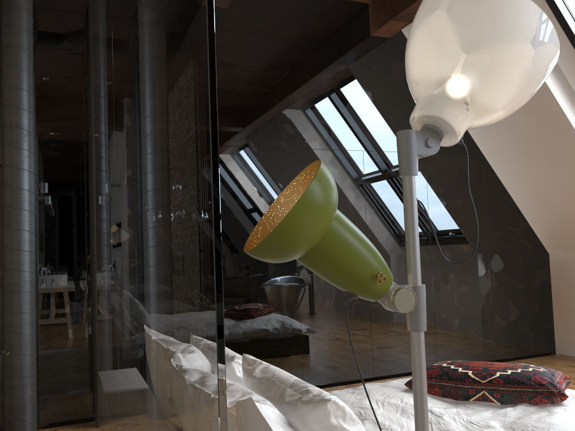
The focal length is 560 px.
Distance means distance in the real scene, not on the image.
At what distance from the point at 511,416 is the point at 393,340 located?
99.6 inches

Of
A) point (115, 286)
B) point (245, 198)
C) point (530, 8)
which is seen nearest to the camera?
point (530, 8)

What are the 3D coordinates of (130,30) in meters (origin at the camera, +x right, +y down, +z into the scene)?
(-0.41, -0.48, 1.48)

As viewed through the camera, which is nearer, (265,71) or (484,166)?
(265,71)

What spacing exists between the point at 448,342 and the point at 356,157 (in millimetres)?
1912

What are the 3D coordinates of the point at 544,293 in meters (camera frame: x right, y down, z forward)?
(2.59, 0.79, 5.64)

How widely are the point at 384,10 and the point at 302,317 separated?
2732 mm

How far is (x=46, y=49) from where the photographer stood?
412 cm

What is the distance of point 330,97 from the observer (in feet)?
16.1

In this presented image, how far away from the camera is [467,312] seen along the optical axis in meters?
5.28

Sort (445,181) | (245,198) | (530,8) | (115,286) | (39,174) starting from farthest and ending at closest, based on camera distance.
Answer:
(445,181), (245,198), (39,174), (115,286), (530,8)

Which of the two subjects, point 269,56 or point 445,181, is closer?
point 269,56

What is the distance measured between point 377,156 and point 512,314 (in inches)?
82.3

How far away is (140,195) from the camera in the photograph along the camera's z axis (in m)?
1.32

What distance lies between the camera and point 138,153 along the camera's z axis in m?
1.35

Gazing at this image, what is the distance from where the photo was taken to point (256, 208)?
461cm

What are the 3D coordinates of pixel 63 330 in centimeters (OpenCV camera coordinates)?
(-157, 81, 403)

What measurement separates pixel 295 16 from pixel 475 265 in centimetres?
283

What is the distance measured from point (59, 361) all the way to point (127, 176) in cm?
289

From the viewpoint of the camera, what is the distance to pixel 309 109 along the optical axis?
191 inches

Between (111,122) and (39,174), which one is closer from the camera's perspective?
(111,122)

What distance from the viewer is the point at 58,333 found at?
13.2 feet

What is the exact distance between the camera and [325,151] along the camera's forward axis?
4868 mm
